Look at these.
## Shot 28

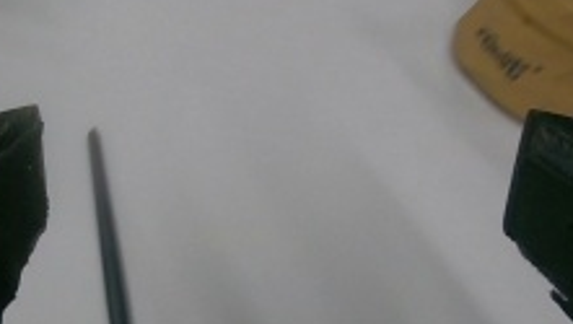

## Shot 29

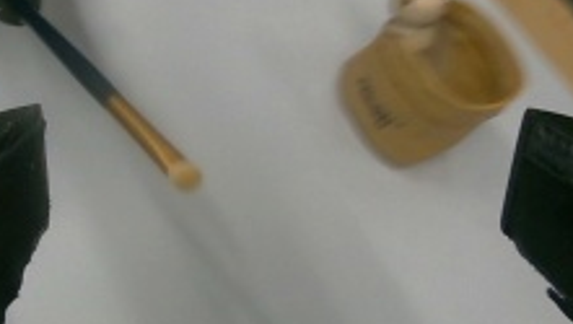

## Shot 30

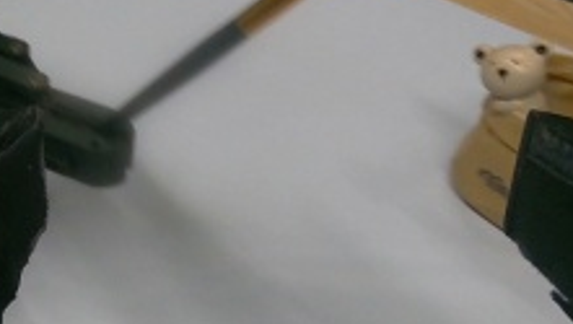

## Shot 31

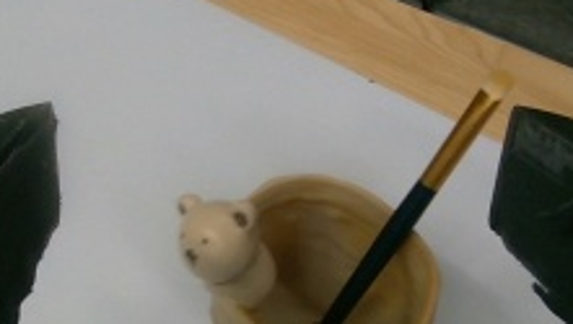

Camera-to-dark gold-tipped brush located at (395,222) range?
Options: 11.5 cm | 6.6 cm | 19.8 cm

19.8 cm

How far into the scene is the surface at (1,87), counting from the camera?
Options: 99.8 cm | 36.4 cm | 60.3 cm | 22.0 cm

36.4 cm

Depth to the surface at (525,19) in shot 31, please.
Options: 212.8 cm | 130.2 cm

130.2 cm

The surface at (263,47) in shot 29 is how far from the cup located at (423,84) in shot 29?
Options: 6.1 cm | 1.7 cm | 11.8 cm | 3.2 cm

11.8 cm

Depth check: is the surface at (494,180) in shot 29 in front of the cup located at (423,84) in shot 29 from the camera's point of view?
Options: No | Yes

No

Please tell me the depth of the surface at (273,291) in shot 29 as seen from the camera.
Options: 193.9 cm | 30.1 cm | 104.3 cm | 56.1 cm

30.1 cm

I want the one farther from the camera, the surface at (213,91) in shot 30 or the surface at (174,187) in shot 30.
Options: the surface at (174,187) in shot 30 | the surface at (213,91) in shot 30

the surface at (213,91) in shot 30

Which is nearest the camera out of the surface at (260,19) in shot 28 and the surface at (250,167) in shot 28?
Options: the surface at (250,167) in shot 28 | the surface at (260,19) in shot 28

the surface at (250,167) in shot 28

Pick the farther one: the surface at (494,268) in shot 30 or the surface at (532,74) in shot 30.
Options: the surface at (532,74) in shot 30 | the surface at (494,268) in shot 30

the surface at (494,268) in shot 30

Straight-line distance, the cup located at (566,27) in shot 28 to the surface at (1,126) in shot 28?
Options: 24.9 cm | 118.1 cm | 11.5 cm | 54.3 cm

24.9 cm

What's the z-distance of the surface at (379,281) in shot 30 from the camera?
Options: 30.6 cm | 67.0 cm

30.6 cm

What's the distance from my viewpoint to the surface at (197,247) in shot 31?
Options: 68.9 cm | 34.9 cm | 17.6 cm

17.6 cm

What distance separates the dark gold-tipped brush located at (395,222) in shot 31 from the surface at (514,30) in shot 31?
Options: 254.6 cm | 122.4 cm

122.4 cm

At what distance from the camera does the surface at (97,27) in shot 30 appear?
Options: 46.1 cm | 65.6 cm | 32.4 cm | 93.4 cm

46.1 cm

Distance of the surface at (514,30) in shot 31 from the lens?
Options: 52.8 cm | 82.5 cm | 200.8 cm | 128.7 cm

128.7 cm

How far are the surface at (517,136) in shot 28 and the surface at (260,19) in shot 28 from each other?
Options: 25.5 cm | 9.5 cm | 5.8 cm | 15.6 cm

15.6 cm

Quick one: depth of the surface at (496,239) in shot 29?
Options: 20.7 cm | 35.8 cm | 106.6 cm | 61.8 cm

35.8 cm

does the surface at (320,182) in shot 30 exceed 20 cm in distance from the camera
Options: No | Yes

Yes

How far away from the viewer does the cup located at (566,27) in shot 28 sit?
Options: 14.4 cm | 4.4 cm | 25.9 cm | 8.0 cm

25.9 cm

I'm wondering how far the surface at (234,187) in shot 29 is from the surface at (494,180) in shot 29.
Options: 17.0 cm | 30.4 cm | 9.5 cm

17.0 cm

